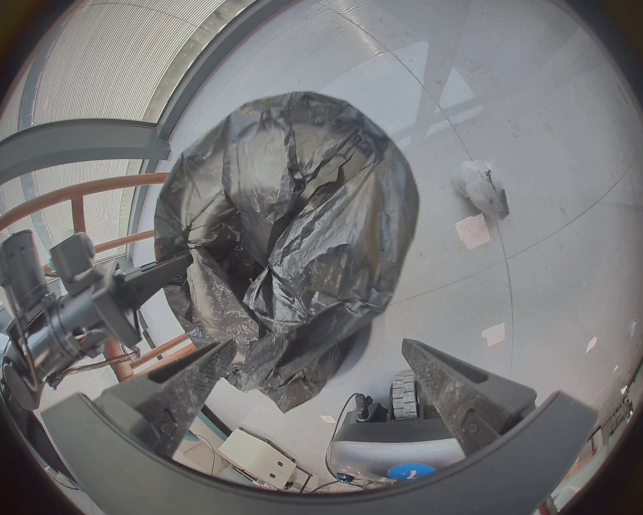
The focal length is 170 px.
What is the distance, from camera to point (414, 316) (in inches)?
13.40

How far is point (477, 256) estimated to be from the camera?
261 millimetres

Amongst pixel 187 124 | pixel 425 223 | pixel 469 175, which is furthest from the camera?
pixel 187 124

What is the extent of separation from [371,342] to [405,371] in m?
0.134

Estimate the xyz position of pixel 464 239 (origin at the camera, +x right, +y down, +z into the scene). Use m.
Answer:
(0.273, -0.035, 0.266)

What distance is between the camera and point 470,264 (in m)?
0.271

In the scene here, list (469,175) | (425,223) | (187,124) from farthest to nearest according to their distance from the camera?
(187,124)
(425,223)
(469,175)

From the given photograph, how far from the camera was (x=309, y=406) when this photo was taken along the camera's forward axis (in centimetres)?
56.3

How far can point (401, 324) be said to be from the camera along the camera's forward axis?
0.357 metres

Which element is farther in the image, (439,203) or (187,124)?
(187,124)

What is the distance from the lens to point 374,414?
1.152 feet

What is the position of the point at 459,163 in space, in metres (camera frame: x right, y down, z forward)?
(0.252, -0.170, 0.233)

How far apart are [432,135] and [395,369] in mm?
536

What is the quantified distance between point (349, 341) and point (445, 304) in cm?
25.1

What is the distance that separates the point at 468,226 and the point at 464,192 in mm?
62

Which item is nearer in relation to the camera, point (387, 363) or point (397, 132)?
point (397, 132)

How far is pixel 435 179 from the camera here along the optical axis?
10.22 inches

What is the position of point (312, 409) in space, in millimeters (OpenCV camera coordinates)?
(-30, 608, 561)

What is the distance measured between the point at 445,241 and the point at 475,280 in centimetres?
10.7

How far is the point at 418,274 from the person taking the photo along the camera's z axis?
0.319 m

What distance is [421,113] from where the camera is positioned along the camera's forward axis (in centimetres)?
23.0

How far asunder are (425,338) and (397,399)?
0.154m

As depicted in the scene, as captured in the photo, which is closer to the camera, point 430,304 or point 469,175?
point 469,175
